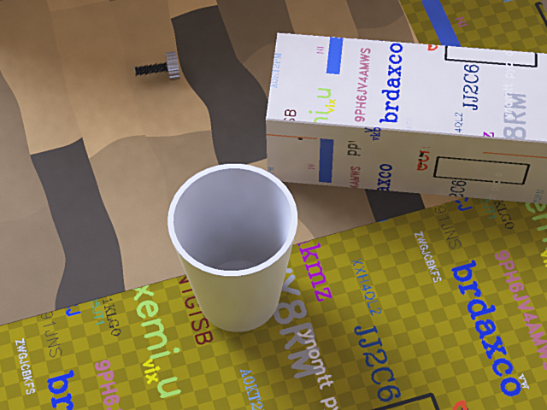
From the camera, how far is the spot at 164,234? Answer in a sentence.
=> The camera is 80.2 centimetres from the spot at 164,234.
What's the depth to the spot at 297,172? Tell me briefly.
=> Maybe 80.9 centimetres.
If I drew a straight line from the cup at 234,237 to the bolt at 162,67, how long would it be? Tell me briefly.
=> Looks like 15.1 centimetres.
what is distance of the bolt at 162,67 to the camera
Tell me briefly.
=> 85.5 centimetres or so.
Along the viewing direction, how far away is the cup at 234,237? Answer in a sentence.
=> I'd say 76.8 centimetres.
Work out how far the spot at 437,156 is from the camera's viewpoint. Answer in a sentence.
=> The spot at 437,156 sits about 77.5 centimetres away.
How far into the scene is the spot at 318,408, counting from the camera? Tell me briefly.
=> Looks like 74.1 centimetres.
